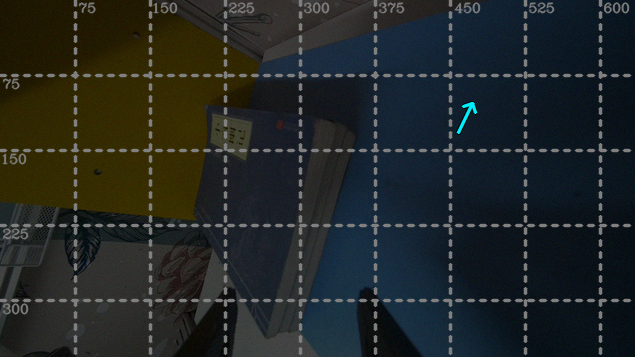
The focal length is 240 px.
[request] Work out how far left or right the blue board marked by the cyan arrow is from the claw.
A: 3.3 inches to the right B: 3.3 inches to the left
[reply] A
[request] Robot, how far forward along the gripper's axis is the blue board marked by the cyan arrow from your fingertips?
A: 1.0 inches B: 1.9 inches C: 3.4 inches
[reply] B
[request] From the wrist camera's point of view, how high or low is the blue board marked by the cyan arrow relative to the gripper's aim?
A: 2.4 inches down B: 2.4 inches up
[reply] B
